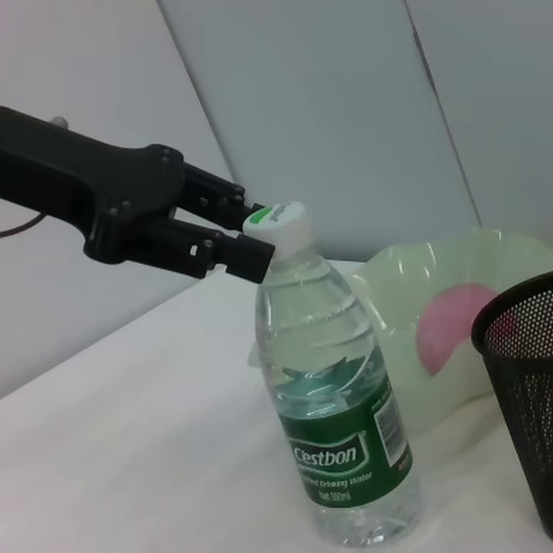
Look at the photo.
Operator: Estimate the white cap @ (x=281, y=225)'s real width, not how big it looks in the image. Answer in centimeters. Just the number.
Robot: 2.6
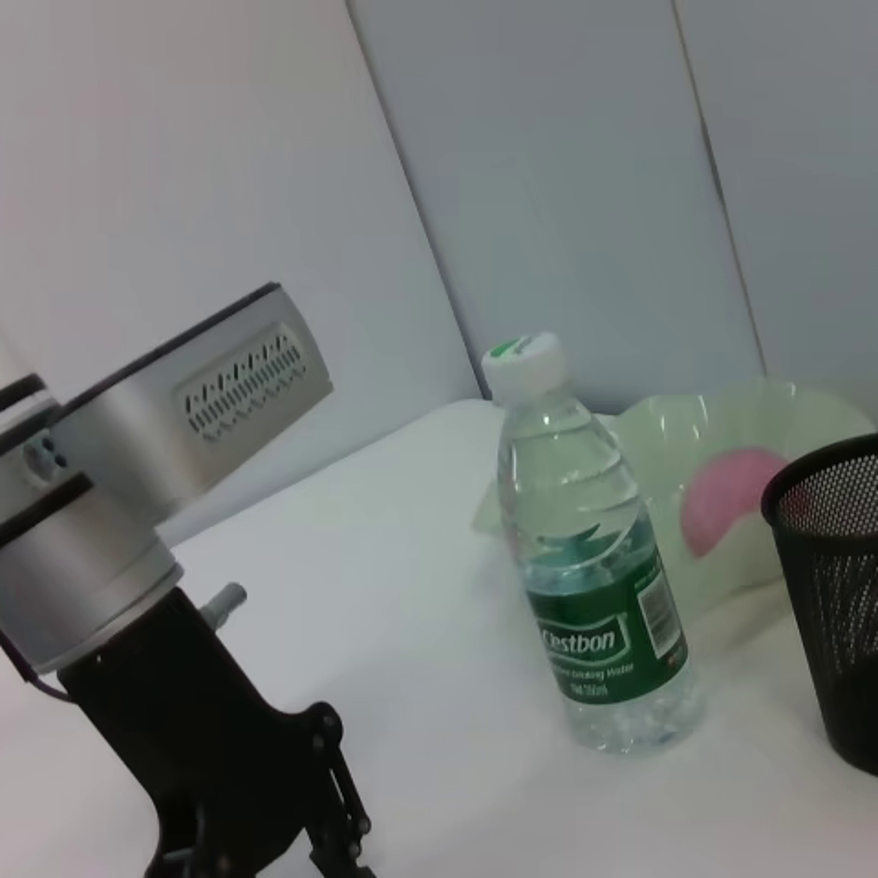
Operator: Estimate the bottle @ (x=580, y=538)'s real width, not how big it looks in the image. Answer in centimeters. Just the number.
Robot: 5.7
